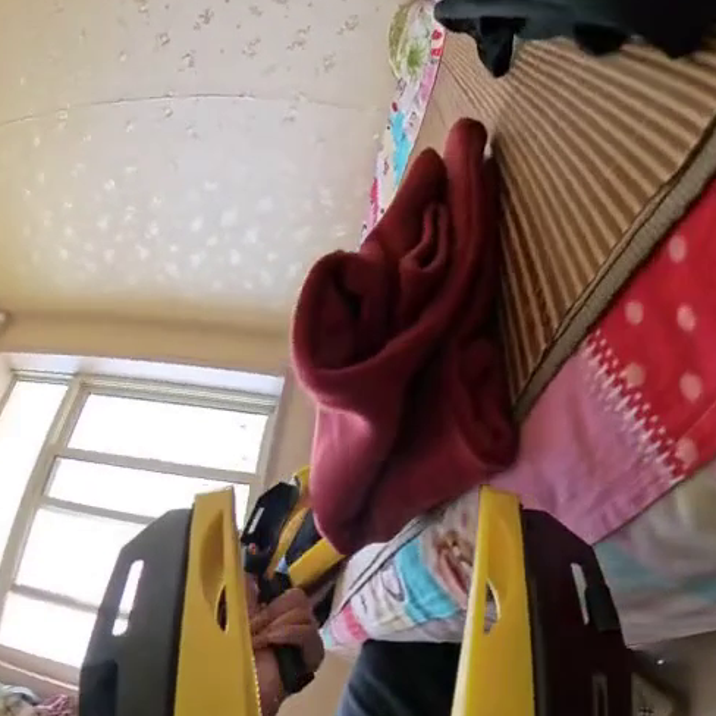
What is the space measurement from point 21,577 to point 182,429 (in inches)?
56.25

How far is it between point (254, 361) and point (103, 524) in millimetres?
1384

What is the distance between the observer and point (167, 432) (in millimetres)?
2486

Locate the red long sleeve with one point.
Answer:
(415,339)

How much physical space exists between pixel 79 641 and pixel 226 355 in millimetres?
1947

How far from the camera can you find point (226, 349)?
2628mm

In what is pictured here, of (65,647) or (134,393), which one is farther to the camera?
(134,393)

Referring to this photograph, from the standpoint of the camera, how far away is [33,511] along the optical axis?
196.9 cm

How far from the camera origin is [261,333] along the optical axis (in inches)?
107.06

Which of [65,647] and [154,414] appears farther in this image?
[154,414]

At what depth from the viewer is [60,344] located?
2493mm

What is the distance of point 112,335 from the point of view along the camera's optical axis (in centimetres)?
258.0

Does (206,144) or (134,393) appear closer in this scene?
(206,144)

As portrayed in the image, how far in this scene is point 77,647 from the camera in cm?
150.6

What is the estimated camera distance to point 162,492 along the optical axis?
222.0cm

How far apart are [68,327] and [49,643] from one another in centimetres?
210.0

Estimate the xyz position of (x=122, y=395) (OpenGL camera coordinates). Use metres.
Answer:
(-1.626, -0.167, -2.596)

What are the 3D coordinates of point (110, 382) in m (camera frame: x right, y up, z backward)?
(-1.721, -0.068, -2.606)
